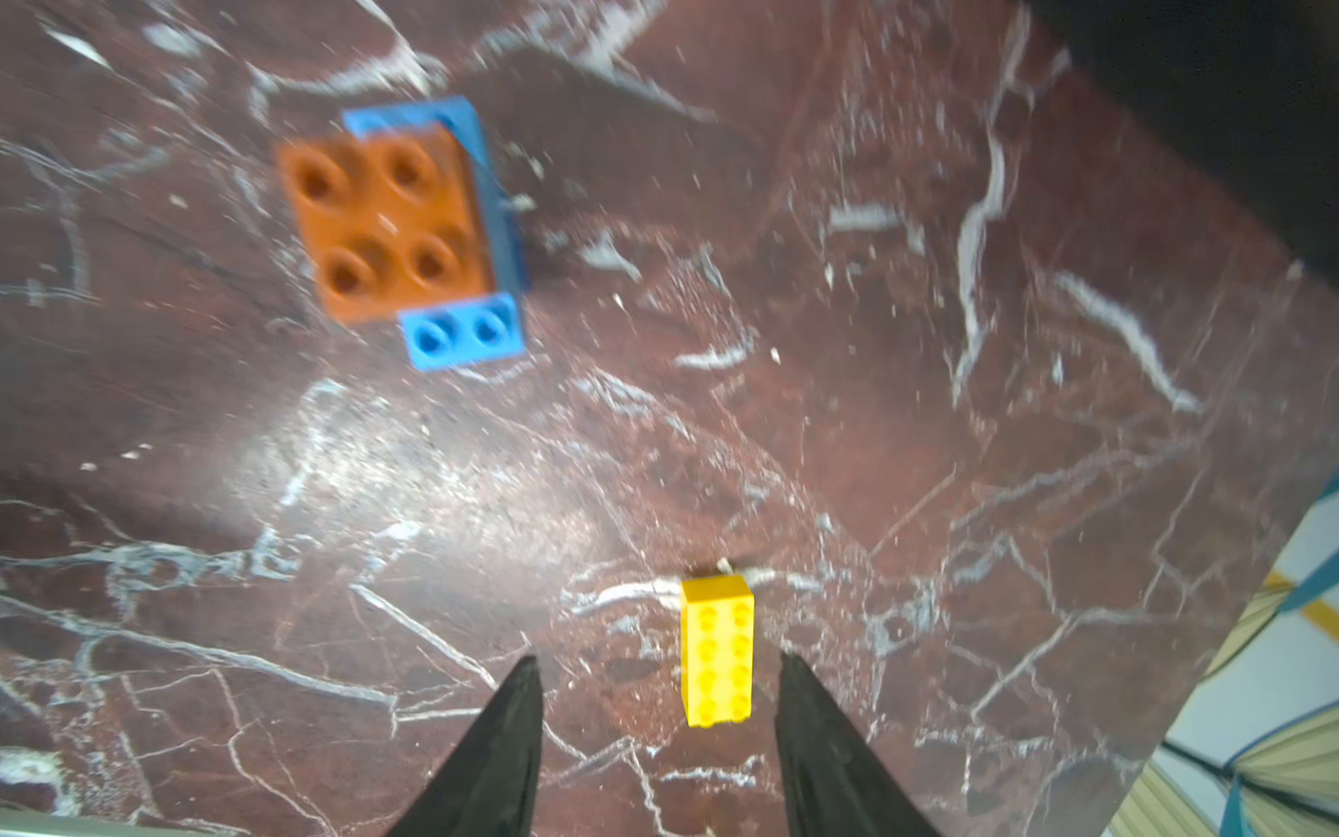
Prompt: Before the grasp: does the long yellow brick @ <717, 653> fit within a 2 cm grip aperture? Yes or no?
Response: no

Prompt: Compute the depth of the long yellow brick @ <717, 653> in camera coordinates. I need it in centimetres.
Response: 22.3 cm

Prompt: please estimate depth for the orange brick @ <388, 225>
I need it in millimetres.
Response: 93 mm

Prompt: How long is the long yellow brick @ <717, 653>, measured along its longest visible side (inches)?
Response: 2.7 in

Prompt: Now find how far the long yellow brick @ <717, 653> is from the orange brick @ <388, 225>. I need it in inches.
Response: 8.2 in

